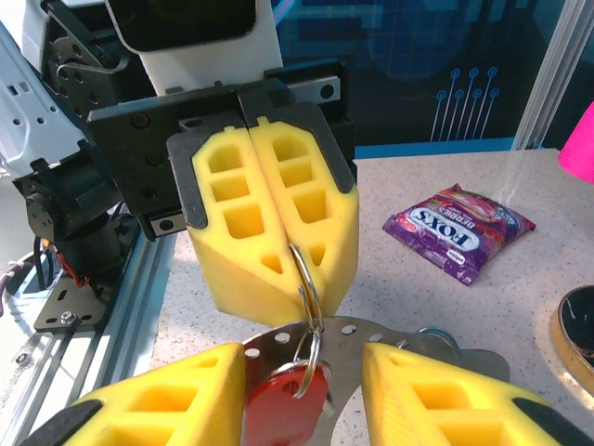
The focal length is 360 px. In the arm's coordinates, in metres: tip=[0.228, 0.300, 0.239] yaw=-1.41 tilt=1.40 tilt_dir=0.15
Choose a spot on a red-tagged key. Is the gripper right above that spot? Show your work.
Red-tagged key: pixel (283, 409)
Going straight down, the gripper lands at: (303, 366)
Error right in the image ~ -0.005 m
Error up in the image ~ -0.003 m
Image right, in the arm's axes = (cos(yaw), sin(yaw)) = (cos(-1.41), sin(-1.41)) = (0.160, -0.987)
Image up, in the arm's axes = (-sin(yaw), cos(yaw)) = (0.987, 0.160)
Move = error right * image right + error up * image up = -0.005 * (0.160, -0.987) + (-0.003) * (0.987, 0.160) = (-0.004, 0.004) m
Goal = tip + move = (0.228, 0.300) + (-0.004, 0.004) = (0.224, 0.304) m
Distance to move = sqrt((-0.004)**2 + 0.004**2) = 0.006 m
Lined up (within 0.02 m)? 0.006 < 0.02, so yes
